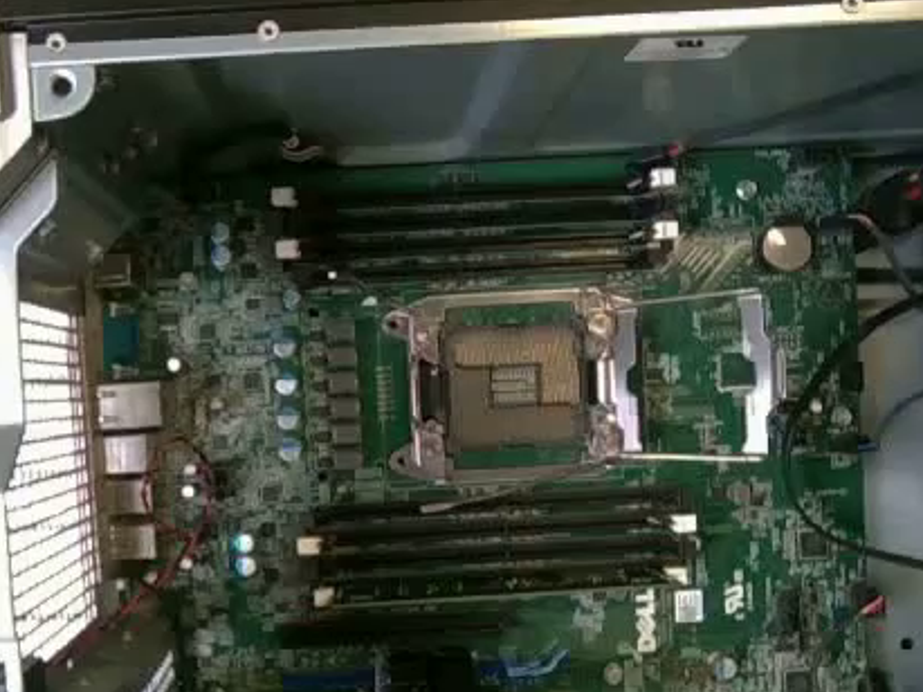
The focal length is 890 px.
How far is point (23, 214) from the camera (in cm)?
22.3
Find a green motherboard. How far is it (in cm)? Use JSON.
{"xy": [293, 392], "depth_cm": 36.0}
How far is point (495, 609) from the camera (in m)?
0.366
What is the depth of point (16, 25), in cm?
20.7
